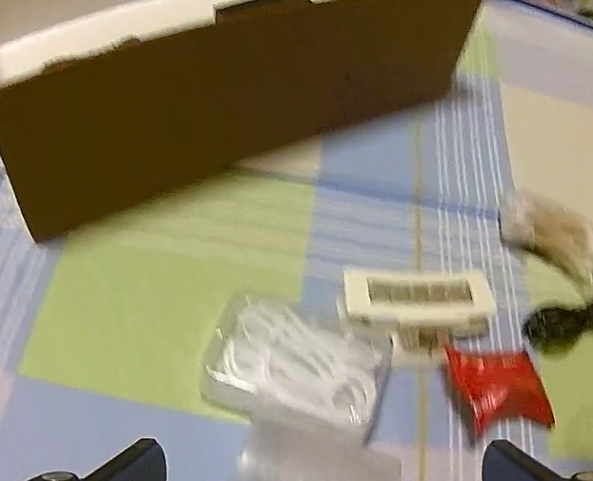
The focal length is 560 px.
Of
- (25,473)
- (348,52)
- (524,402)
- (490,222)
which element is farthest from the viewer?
(490,222)

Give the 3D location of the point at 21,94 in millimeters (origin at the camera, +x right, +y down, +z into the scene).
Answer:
(-131, -73, 239)

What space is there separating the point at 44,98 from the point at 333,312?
7.64 inches

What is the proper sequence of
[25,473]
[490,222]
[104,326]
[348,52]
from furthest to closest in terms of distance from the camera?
[490,222]
[348,52]
[104,326]
[25,473]

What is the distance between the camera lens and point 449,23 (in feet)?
1.24

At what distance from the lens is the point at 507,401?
0.26m

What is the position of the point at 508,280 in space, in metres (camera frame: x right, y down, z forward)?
(0.138, 0.024, 0.348)

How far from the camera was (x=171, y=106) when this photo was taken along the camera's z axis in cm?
30.2

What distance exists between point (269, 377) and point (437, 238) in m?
0.16

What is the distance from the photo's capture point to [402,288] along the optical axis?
302mm

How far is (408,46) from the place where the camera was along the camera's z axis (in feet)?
1.23

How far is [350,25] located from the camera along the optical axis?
329 millimetres

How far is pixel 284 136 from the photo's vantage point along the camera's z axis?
0.38m

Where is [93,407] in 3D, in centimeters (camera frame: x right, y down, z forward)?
(-10.5, 8.2, 26.3)

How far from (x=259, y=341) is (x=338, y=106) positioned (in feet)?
0.63

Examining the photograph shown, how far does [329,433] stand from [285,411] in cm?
2.7

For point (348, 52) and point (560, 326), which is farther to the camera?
point (348, 52)

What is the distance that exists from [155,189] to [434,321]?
189 millimetres

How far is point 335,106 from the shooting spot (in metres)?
0.39

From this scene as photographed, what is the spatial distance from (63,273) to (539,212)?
0.31 metres

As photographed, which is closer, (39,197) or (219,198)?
(39,197)

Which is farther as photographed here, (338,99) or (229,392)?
(338,99)

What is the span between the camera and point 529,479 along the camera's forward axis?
0.343 ft
